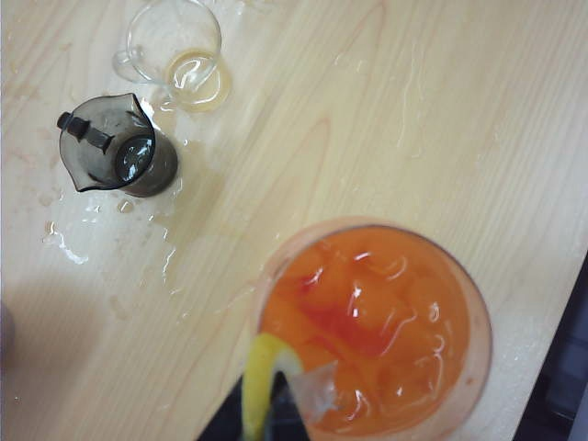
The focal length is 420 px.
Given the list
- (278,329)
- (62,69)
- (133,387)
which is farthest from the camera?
(62,69)

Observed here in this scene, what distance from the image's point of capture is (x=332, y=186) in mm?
319

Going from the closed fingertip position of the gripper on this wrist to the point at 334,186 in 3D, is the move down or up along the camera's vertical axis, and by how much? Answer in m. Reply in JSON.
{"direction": "up", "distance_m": 0.065}

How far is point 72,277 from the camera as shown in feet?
1.029

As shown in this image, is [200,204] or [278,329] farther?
[200,204]

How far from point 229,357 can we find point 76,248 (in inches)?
5.55

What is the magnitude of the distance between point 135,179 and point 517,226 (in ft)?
0.895

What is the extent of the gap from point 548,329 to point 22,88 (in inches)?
17.34

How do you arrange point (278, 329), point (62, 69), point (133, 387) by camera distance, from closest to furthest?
point (278, 329), point (133, 387), point (62, 69)

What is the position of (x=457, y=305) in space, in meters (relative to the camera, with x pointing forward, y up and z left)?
(0.137, -0.027, -0.051)

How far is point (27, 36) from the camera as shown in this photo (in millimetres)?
330

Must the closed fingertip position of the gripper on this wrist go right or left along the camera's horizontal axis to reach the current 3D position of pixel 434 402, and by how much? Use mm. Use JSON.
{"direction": "right", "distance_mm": 51}

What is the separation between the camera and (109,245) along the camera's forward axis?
12.42 inches

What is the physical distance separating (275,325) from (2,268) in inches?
11.11

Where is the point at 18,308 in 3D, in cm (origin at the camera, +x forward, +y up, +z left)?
(31.2, -6.5, 21.1)

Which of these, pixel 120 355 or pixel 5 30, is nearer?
pixel 120 355

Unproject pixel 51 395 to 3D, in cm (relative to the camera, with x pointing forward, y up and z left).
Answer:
(30.6, -12.7, 18.3)

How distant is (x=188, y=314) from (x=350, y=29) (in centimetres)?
25.3

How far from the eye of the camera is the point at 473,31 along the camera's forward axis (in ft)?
1.081

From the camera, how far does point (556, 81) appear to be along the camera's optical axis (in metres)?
0.326

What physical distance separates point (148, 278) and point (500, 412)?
0.276m

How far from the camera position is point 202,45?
329 millimetres

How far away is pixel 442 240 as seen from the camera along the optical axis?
315mm

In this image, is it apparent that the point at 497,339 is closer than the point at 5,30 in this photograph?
Yes

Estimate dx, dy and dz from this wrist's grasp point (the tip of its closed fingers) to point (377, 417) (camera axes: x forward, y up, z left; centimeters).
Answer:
(3.7, -2.4, -3.3)

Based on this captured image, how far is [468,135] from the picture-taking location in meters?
0.322

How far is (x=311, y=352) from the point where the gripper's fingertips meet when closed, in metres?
0.040
